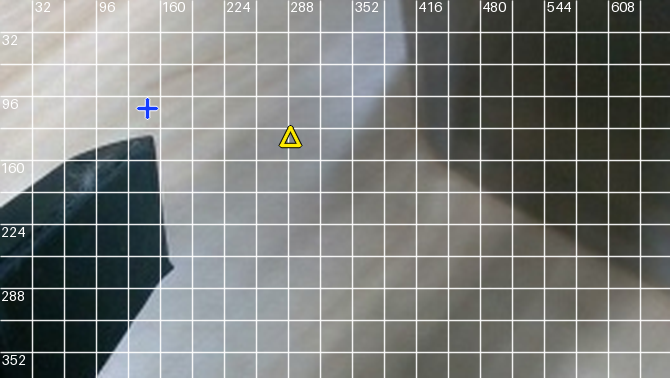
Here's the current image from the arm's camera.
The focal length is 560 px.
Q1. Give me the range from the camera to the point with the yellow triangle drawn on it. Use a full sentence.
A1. From the look of it, the point with the yellow triangle drawn on it is 18.0 centimetres from the camera.

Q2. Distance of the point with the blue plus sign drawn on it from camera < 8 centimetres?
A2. no

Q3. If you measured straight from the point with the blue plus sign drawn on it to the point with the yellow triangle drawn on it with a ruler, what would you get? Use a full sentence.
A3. distance from the point with the blue plus sign drawn on it to the point with the yellow triangle drawn on it is roughly 5.0 centimetres

